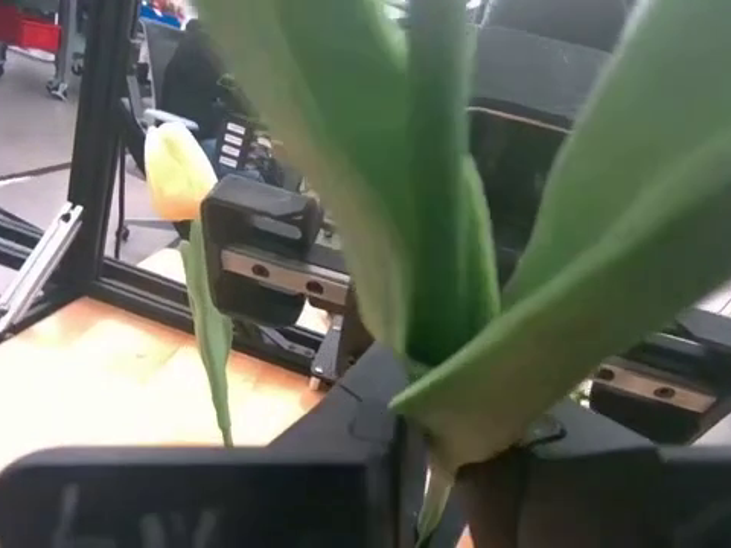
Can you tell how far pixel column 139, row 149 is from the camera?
about 52.9 centimetres
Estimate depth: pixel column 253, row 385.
about 53.5 centimetres
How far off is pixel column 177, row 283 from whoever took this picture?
about 62.6 centimetres
